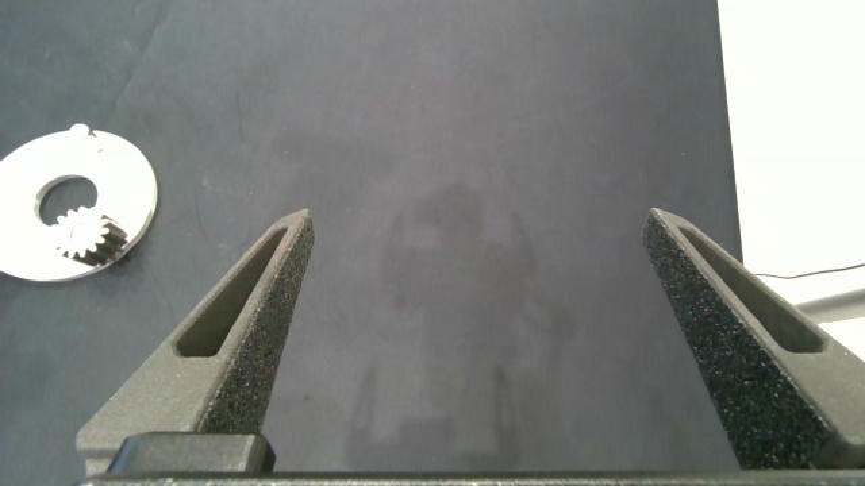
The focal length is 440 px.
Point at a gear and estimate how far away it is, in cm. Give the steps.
Location: (91, 236)
Edges: (73, 258), (101, 214)
Span in pixels = √((101 - 73)² + (258 - 214)²) = 52 px
Actual span ≈ 3.8 cm
Depth = focal length × actual span / span in pixels = 440 × 3.8 / 52 = 32.2 cm
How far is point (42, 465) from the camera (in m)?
0.31
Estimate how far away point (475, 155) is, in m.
0.41
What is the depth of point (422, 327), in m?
0.36
